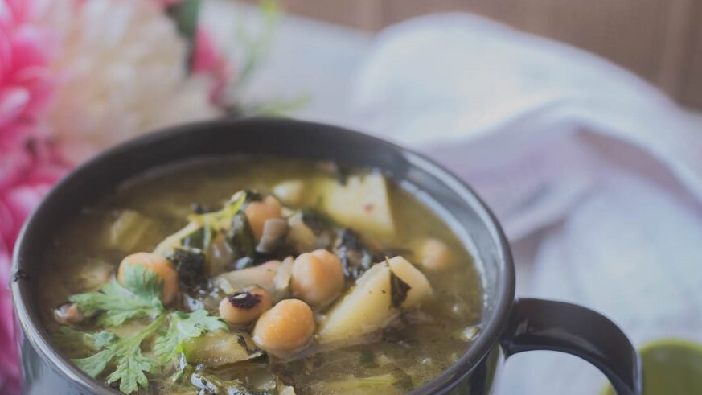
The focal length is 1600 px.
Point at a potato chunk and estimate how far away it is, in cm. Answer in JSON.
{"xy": [372, 302], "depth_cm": 33.4}
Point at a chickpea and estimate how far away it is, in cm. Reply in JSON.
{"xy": [285, 327], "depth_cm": 32.2}
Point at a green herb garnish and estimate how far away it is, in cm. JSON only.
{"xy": [129, 345], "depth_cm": 32.3}
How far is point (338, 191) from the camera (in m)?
0.374
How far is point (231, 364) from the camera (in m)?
0.321
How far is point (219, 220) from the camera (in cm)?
35.4
